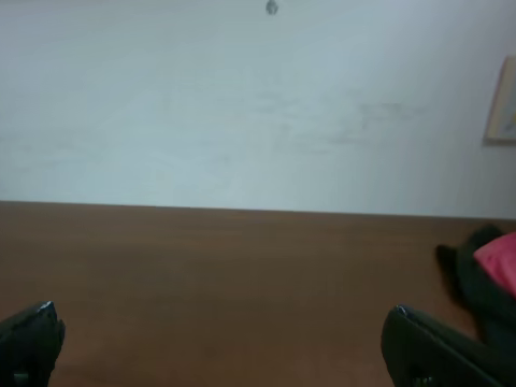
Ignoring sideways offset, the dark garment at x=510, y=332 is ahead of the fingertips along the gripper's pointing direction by 18.0cm.
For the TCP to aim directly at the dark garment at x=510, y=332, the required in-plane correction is 28.0cm to the right and 19.3cm down.
